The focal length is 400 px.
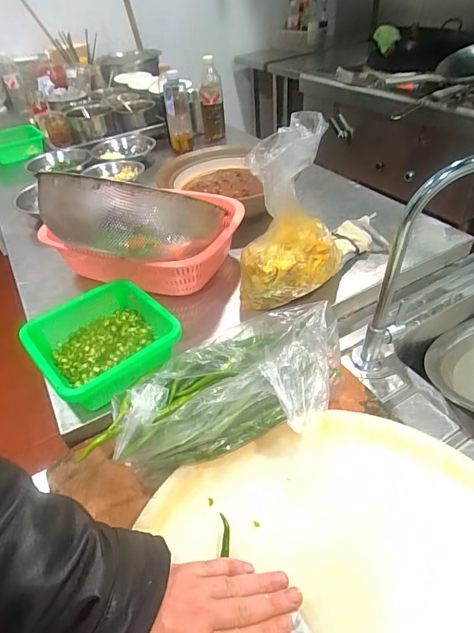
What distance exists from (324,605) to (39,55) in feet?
7.358

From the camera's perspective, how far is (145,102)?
4.620 ft

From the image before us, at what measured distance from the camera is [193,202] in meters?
0.585

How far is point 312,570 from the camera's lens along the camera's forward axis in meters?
0.374

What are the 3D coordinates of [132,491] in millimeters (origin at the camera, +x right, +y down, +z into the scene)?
(-124, 206, 476)

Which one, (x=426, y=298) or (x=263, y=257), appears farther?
(x=426, y=298)

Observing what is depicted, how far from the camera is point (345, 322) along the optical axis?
710mm

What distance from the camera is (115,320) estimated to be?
0.595 m

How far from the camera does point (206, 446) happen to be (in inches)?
17.67

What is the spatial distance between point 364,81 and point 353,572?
206.2 cm

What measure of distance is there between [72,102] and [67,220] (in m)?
1.079

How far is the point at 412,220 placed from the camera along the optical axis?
49.7 centimetres

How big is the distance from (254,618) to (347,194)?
2.976ft

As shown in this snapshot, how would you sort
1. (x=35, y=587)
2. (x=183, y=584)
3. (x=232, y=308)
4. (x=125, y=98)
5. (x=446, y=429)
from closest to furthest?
1. (x=35, y=587)
2. (x=183, y=584)
3. (x=446, y=429)
4. (x=232, y=308)
5. (x=125, y=98)

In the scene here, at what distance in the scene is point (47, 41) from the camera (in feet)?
5.794

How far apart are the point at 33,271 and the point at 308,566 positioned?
2.309 feet

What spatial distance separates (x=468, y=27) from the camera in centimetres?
205.2

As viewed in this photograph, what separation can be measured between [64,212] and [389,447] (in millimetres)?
536

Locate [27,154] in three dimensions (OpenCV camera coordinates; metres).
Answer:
(-0.663, -0.513, 1.279)

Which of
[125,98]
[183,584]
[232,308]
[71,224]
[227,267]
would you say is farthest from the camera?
[125,98]

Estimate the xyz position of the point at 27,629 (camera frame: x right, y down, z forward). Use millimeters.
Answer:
(-138, 206, 267)

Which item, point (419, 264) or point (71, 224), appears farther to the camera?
point (419, 264)

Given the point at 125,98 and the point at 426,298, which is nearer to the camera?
the point at 426,298
